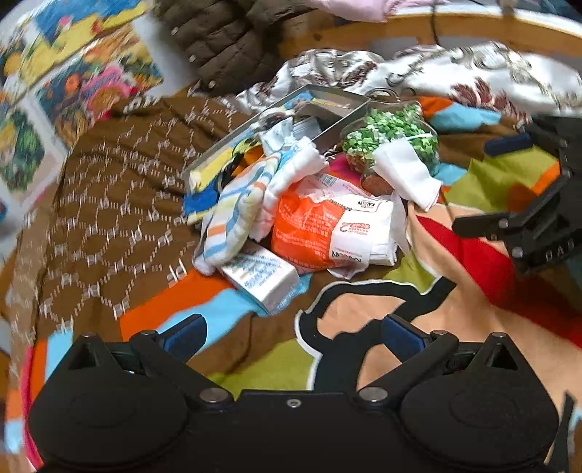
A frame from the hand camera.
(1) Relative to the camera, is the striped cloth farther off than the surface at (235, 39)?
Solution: No.
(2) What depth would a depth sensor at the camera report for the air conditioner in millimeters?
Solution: Not in the image.
